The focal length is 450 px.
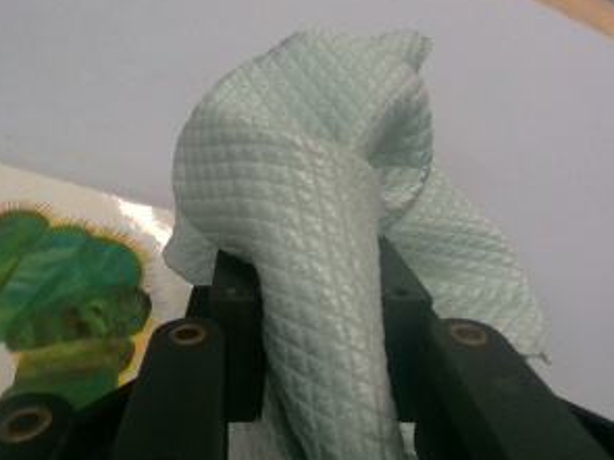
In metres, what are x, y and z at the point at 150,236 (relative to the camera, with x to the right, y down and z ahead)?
(-0.054, 0.002, 0.153)

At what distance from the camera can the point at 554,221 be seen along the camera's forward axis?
0.624 feet

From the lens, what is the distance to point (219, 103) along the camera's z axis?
0.264ft

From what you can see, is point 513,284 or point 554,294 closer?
point 513,284

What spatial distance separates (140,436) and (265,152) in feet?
0.15

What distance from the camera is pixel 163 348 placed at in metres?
0.06

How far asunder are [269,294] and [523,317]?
77 mm

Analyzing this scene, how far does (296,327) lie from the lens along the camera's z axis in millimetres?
68

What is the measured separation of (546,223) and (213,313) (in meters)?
0.16

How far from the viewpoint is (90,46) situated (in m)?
0.21

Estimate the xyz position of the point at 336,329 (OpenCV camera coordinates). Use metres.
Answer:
(0.004, 0.015, 0.066)

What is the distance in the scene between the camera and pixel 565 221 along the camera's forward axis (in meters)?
0.19

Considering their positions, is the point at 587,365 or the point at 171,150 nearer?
the point at 587,365

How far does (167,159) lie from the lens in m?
0.19

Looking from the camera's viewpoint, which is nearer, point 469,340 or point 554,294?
point 469,340

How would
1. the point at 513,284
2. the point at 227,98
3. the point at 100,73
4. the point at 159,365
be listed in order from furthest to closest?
the point at 100,73, the point at 513,284, the point at 227,98, the point at 159,365

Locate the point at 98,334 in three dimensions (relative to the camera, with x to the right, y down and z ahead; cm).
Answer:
(-6.5, 3.2, 13.4)

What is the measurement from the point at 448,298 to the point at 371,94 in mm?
61

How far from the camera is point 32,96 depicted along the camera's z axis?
19.5 cm

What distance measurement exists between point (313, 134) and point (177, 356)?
0.04m

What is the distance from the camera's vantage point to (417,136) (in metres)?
0.10

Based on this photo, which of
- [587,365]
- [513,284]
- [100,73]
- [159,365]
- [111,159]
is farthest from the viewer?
[100,73]

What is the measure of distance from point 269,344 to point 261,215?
21 millimetres
